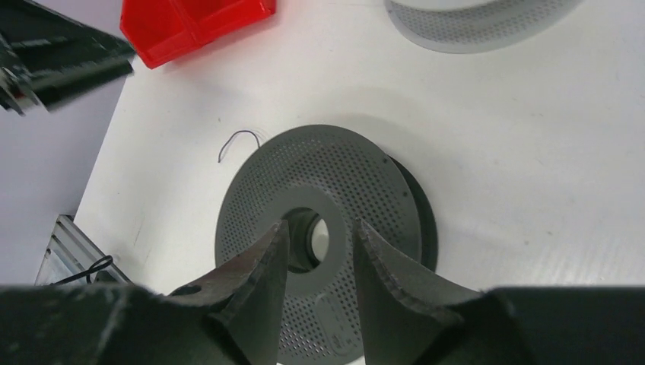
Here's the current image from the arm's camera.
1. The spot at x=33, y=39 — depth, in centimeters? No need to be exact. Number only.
23
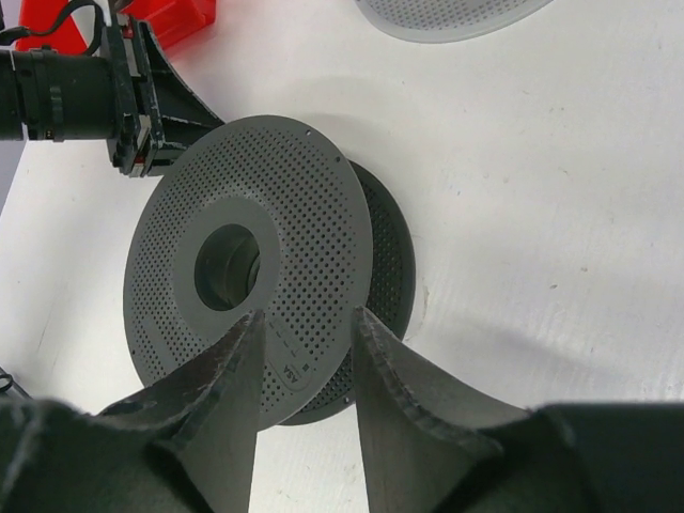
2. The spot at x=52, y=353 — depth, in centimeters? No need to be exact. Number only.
47
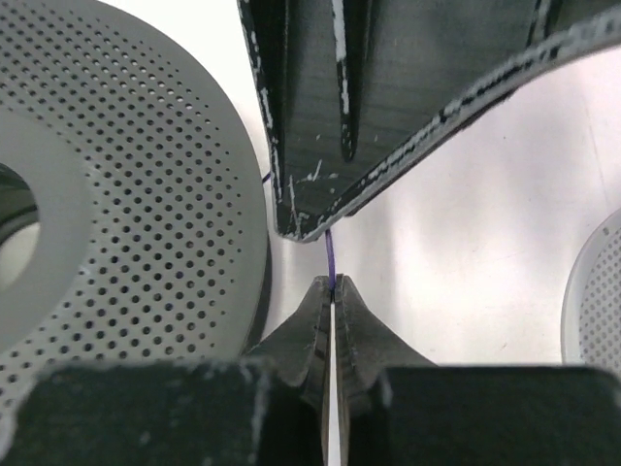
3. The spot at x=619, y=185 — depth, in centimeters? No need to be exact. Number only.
23
